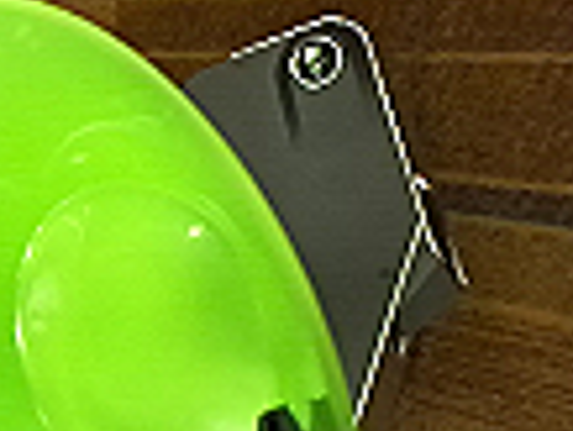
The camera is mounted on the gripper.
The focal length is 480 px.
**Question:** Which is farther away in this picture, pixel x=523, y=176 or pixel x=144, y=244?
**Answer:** pixel x=523, y=176

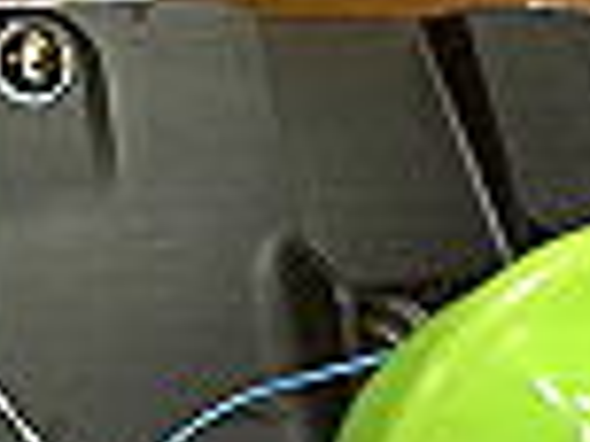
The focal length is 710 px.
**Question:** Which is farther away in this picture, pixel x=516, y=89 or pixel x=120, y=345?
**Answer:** pixel x=516, y=89

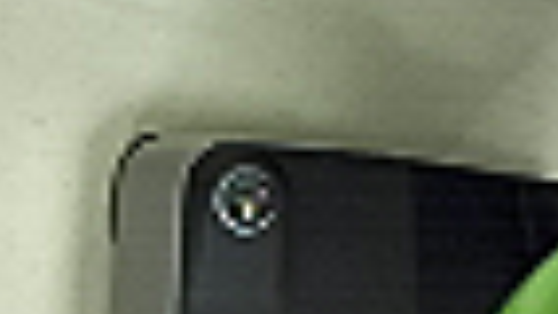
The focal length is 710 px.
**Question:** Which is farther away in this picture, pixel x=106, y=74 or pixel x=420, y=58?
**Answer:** pixel x=420, y=58

